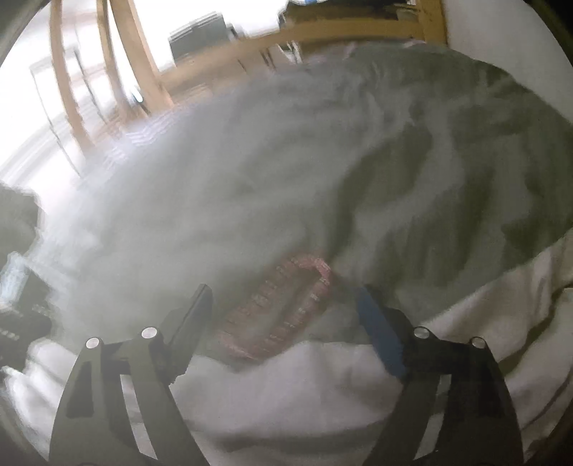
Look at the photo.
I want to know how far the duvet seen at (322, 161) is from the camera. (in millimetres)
195 millimetres
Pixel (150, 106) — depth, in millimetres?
657 millimetres
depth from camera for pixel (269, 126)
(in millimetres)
259 millimetres
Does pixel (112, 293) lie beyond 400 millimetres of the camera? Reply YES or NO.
NO
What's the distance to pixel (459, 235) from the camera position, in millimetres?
106 millimetres
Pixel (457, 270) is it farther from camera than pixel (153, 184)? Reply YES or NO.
NO
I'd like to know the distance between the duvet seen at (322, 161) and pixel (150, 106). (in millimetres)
861 millimetres
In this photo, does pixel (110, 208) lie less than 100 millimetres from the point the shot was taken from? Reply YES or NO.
NO
